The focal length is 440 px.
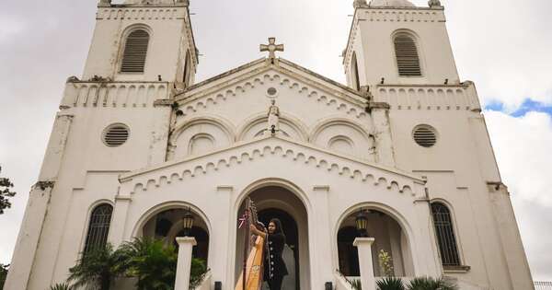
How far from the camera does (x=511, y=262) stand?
1722cm

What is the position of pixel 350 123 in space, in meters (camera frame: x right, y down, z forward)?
(3.53, -1.00, 20.78)

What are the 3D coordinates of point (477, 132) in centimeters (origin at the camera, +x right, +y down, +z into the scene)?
(931, -60, 2044)

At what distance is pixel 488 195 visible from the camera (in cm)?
1872

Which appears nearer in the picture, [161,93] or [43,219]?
[43,219]

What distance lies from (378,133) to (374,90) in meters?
2.80

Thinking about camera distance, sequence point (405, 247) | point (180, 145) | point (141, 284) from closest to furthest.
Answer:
point (141, 284)
point (405, 247)
point (180, 145)

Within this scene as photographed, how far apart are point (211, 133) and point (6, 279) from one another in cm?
980

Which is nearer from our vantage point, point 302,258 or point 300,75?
point 302,258

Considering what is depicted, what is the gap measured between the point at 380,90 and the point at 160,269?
1428 centimetres

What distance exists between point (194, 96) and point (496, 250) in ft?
48.2

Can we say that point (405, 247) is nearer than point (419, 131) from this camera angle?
Yes

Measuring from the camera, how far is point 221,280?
13.1 m

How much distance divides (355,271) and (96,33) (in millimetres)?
18009

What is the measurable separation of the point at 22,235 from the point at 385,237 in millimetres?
14245

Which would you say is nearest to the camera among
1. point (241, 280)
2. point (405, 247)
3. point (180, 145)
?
point (241, 280)

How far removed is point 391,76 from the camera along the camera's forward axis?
22641 mm

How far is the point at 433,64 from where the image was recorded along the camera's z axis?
75.9 ft

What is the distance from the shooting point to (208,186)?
14.9 meters

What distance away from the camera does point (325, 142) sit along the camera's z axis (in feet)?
66.6

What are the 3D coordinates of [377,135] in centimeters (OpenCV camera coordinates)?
(464, -42, 2014)

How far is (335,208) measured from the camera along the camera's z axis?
48.1ft

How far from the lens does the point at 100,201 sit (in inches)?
722
